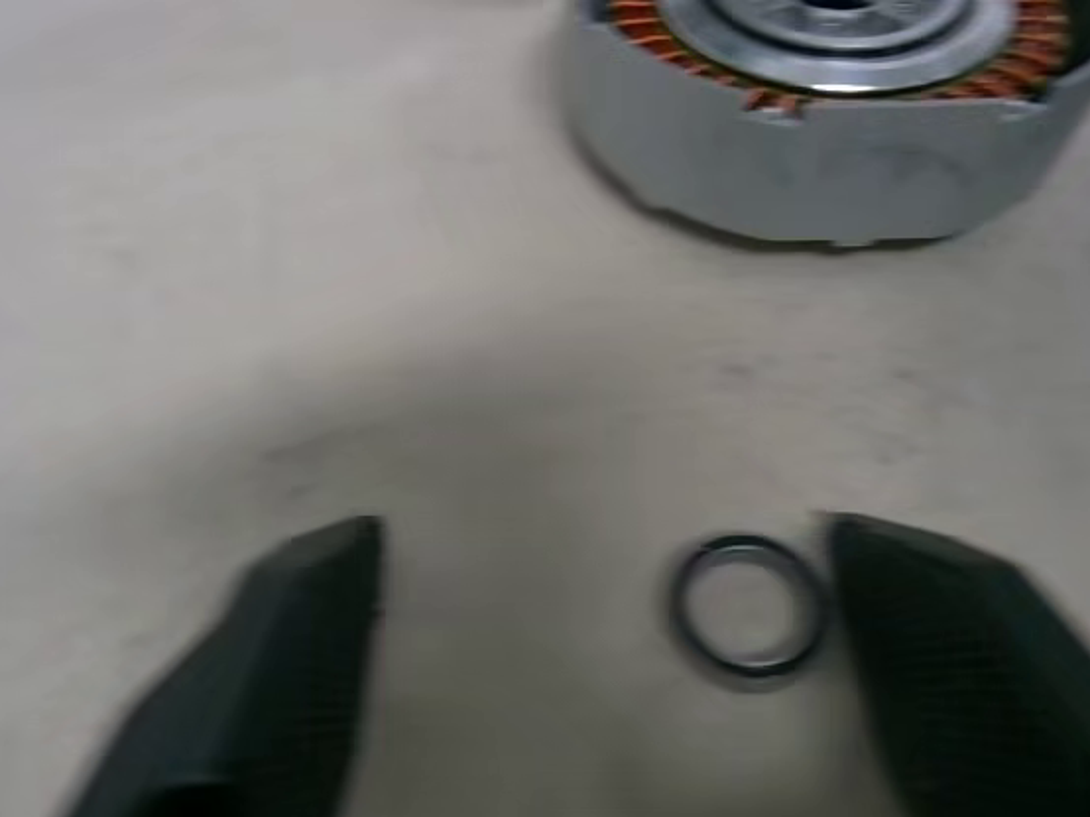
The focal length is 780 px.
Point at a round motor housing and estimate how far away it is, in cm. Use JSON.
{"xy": [847, 123], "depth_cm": 11.2}
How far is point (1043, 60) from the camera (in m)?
0.123
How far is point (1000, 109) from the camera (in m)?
0.111
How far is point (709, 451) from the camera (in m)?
0.113
